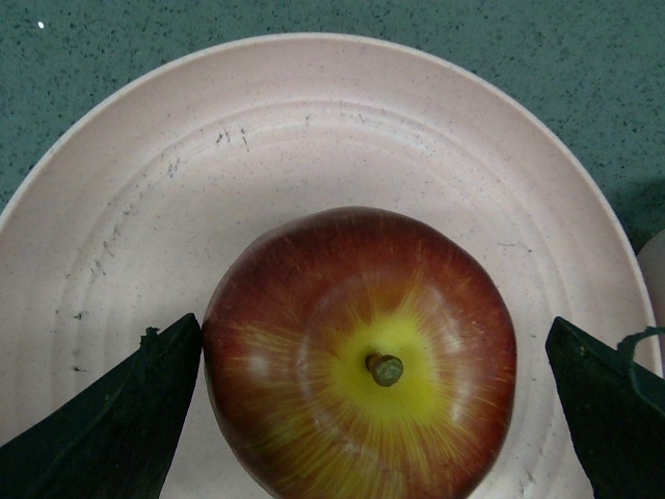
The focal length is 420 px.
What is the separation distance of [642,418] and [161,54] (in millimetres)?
205

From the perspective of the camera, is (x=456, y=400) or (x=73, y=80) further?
(x=73, y=80)

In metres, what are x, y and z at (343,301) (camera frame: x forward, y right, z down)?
(0.084, 0.002, 0.009)

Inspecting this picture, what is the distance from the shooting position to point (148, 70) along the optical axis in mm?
178

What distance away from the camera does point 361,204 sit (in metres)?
0.17

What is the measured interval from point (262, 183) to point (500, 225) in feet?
0.32

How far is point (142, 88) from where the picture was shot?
143 millimetres

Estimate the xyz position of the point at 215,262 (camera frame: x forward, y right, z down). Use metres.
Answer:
(0.153, -0.043, 0.002)

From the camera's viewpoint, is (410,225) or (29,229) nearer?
(410,225)

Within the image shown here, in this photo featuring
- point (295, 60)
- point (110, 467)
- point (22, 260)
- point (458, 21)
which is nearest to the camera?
point (110, 467)

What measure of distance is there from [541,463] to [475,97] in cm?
13.8

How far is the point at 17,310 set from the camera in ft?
0.43

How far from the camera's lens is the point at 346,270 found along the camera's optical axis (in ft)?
0.28

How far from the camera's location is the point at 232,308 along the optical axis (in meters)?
0.09

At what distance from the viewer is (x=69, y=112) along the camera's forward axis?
17.0 centimetres

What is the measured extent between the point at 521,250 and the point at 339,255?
0.11 metres

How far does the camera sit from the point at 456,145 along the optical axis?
0.552 ft

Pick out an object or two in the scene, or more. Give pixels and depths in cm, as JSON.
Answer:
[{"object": "plate", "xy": [312, 125], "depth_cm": 16.6}, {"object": "apple", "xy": [358, 385], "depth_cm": 8.2}]
